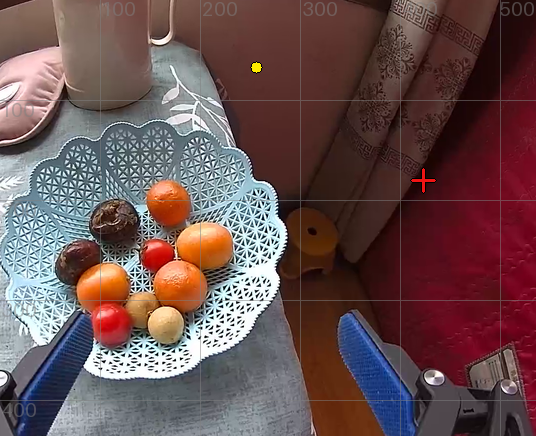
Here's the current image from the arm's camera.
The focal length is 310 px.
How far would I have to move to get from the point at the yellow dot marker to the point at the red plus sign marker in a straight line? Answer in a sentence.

The distance of the point at the yellow dot marker from the point at the red plus sign marker is about 56.3 centimetres.

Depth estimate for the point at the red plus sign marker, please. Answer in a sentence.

The z-distance from the camera to the point at the red plus sign marker is 82.3 centimetres.

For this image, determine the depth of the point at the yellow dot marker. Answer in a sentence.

The point at the yellow dot marker has a depth from the camera of 66.0 centimetres.

